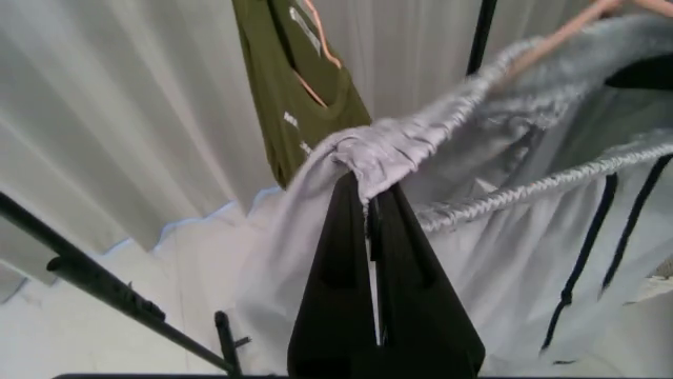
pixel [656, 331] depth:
1077 millimetres.
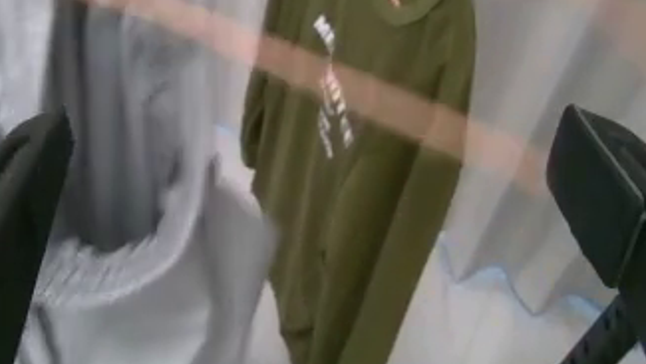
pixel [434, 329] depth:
1385 millimetres.
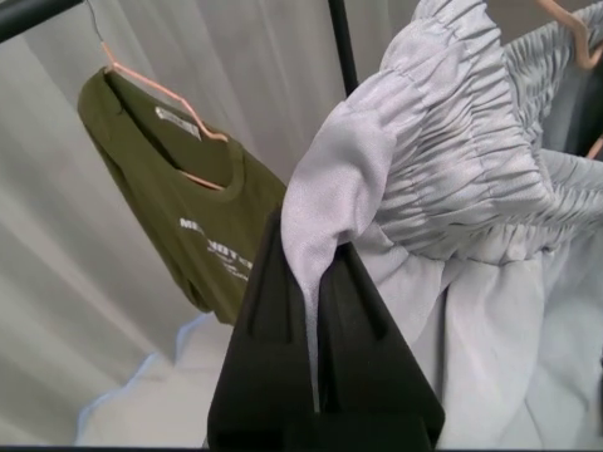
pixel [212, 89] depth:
1100 millimetres.
